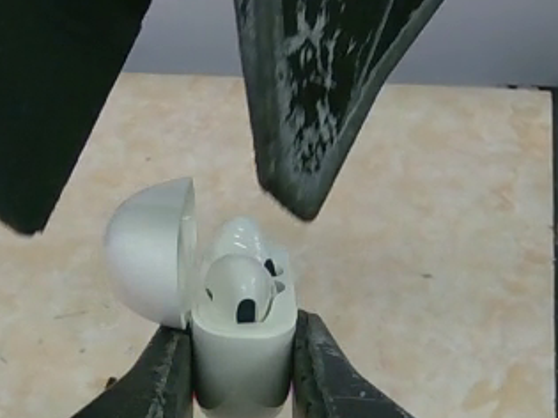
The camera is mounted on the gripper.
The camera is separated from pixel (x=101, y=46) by 0.174 metres.
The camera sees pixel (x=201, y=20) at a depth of 0.820 metres.
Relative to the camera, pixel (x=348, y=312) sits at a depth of 0.478 metres.
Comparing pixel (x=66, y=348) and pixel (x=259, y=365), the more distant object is pixel (x=66, y=348).
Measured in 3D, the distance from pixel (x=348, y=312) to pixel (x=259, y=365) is 0.359 metres.
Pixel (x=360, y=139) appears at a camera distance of 0.655 metres.
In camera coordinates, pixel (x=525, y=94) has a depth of 0.693 metres.
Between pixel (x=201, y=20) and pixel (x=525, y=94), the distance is 0.372 metres.
